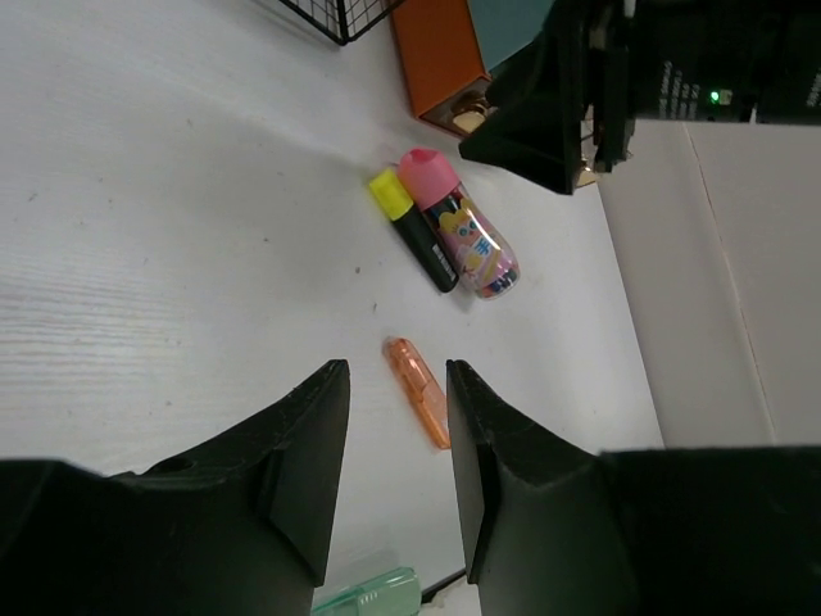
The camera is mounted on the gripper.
Moving straight along its axis, the tool tip reaches the level of the orange cap at (418, 392) after 9 cm.
I need to move sideways to line up with the orange cap at (418, 392), and the move is 1 cm to the right.
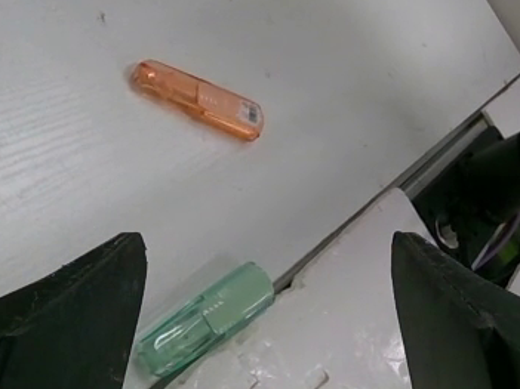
Moving straight along its axis, the tool tip reaches the level of the slim orange stick at (196, 101) after 17 cm.
I need to move sideways to line up with the slim orange stick at (196, 101), and the move is 5 cm to the left.
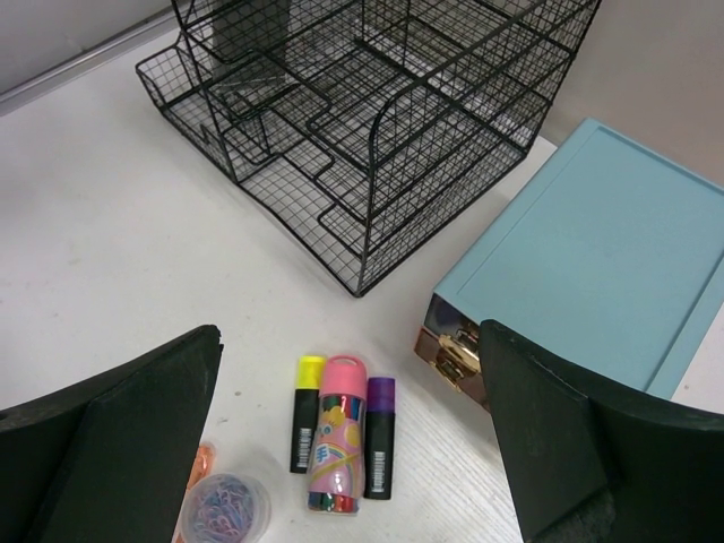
Moving straight along its axis, the tool tip reaches the level of the pink pen tube at (336, 434) after 6 cm.
I need to move sideways to line up with the pink pen tube at (336, 434), and the move is 2 cm to the left.
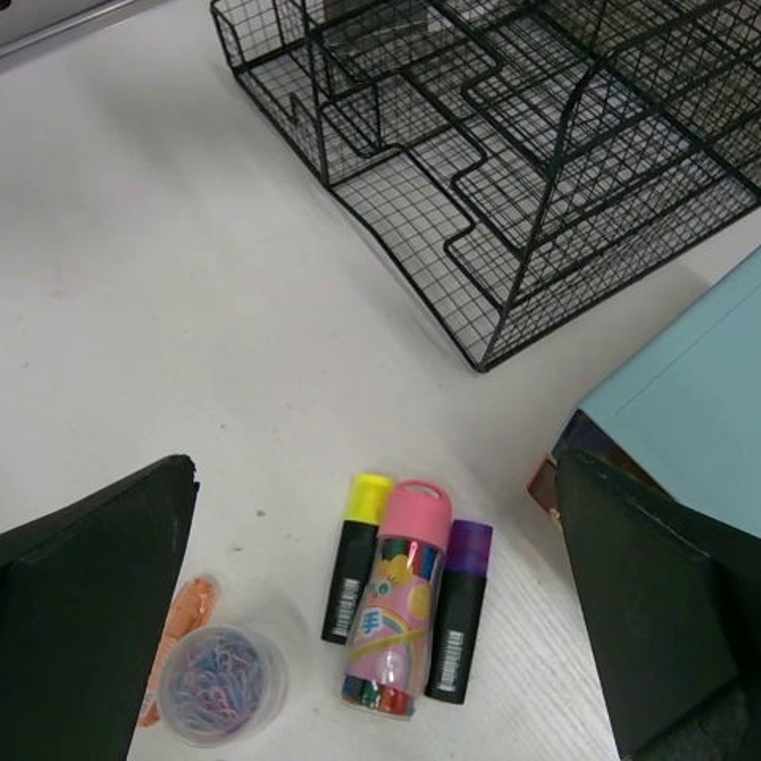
Moving straight along its axis, the tool tip reaches the level of the pink pen tube at (397, 596) after 5 cm.
I need to move sideways to line up with the purple highlighter at (460, 612), and the move is 4 cm to the right.
